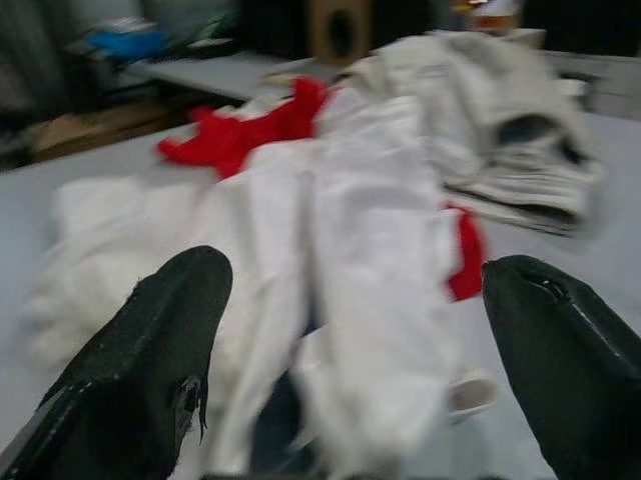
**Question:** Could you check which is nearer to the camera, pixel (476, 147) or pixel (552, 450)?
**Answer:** pixel (552, 450)

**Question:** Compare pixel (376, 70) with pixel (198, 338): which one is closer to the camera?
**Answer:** pixel (198, 338)

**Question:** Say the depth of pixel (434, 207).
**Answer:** 12.1 inches

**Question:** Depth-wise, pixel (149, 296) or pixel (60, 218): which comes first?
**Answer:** pixel (149, 296)

